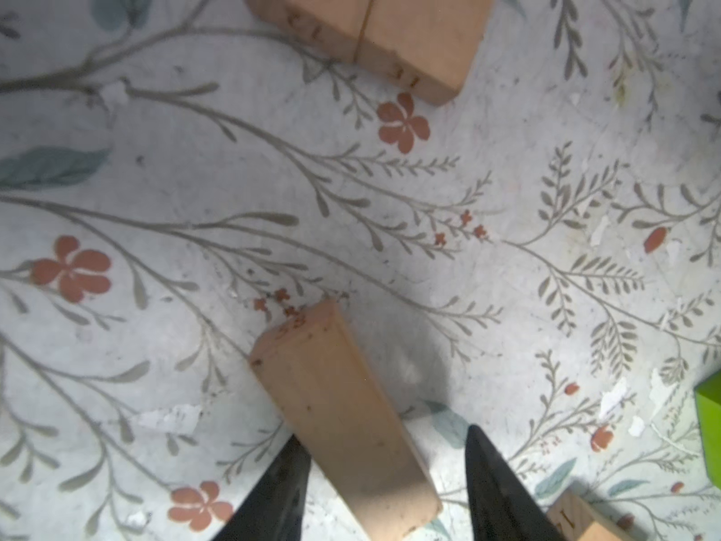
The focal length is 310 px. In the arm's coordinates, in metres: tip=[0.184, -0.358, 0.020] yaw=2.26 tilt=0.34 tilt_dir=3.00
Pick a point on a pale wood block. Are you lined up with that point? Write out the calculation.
Pale wood block: at (421, 36)
Where the gripper would land: (385, 446)
Error right in the image: about 0.006 m
Error up in the image: about 0.101 m
Image right, in the arm's axes = (cos(yaw), sin(yaw)) = (cos(2.26), sin(2.26)) = (-0.636, 0.772)
Image up, in the arm's axes = (-sin(yaw), cos(yaw)) = (-0.772, -0.636)
Move = error right * image right + error up * image up = 0.006 * (-0.636, 0.772) + 0.101 * (-0.772, -0.636) = (-0.082, -0.060) m
Target = tip + move = (0.184, -0.358) + (-0.082, -0.060) = (0.102, -0.418) m
Distance to move = sqrt((-0.082)^2 + (-0.060)^2) = 0.102 m
Lined up (within 0.02 m)? 0.102 >= 0.02, so no
